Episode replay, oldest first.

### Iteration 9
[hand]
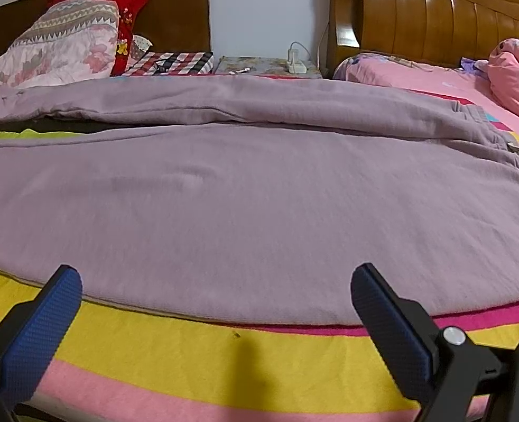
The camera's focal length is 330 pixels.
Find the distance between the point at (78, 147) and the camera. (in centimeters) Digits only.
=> 29.9

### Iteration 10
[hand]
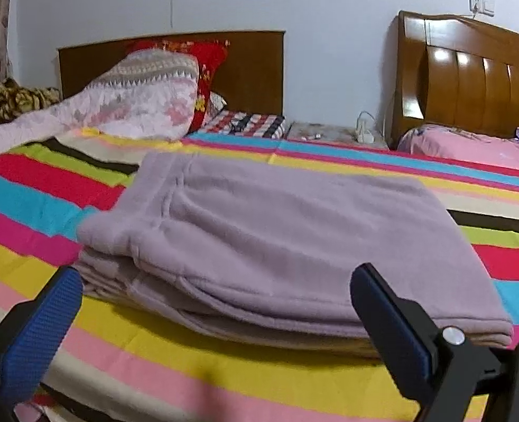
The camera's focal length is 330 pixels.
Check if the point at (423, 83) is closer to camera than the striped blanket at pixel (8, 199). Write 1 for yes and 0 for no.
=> 0
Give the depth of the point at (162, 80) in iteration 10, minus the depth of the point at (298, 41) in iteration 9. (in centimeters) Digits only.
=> -20.6
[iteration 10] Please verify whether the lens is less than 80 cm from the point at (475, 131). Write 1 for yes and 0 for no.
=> 0
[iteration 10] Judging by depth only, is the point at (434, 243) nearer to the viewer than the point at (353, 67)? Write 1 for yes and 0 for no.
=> 1
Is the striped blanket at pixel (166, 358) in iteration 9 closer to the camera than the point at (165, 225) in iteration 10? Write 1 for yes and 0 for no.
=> 1
